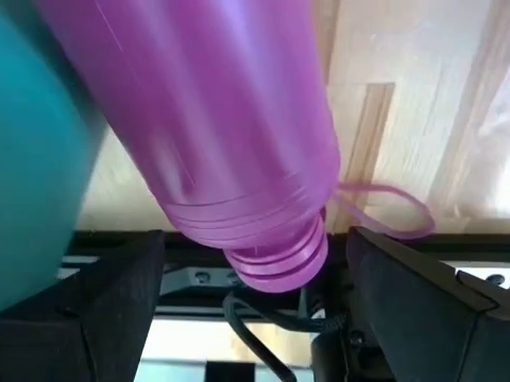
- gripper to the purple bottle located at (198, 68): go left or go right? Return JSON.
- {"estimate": "left"}
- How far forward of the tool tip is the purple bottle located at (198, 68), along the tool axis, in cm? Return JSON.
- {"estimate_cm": 0.8}
